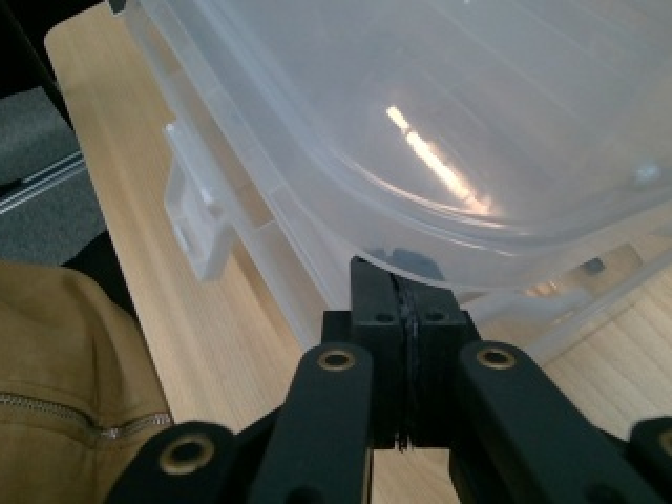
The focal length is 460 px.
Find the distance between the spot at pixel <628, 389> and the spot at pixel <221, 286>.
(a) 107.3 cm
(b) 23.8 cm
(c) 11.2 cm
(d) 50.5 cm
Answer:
(b) 23.8 cm
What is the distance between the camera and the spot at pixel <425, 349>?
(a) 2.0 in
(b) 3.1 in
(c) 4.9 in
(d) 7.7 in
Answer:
(b) 3.1 in
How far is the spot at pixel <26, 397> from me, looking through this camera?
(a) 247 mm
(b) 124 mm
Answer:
(a) 247 mm
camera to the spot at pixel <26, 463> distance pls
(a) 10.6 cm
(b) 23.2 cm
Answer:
(b) 23.2 cm
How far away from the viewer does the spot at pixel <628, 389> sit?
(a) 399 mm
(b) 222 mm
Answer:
(b) 222 mm
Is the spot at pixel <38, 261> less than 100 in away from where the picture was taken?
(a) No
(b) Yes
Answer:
(b) Yes
